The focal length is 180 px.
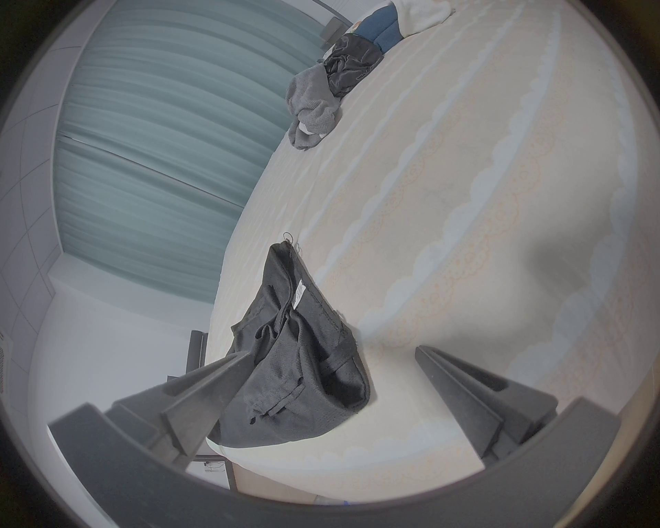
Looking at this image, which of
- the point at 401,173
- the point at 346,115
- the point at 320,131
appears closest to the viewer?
the point at 401,173

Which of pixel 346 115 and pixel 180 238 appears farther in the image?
pixel 180 238

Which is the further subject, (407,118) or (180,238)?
(180,238)

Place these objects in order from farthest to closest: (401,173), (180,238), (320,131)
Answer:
(180,238)
(320,131)
(401,173)

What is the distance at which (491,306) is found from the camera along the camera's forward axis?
6.3 centimetres

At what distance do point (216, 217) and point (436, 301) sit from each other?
6.274 ft

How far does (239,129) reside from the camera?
1.095 meters

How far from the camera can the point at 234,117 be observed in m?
1.018

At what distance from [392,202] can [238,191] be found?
1.681 m

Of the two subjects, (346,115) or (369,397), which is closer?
(369,397)

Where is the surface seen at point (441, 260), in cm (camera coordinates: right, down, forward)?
(6.3, -0.2, 9.0)

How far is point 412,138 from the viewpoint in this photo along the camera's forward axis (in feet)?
0.431

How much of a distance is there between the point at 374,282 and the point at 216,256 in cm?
216.0

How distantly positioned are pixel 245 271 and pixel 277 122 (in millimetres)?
1336

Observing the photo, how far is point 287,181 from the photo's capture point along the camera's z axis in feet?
1.344

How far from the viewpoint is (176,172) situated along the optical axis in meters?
1.122

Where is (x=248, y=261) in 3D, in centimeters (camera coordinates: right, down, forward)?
(-22.6, -0.9, 47.2)

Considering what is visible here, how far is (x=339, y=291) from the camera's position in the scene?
0.150 m

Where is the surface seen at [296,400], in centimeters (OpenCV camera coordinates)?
(-2.9, 11.9, 13.2)

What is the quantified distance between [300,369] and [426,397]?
10.0 centimetres

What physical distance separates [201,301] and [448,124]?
2.981m

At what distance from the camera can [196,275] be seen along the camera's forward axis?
6.286ft

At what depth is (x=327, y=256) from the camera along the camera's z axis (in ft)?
0.587
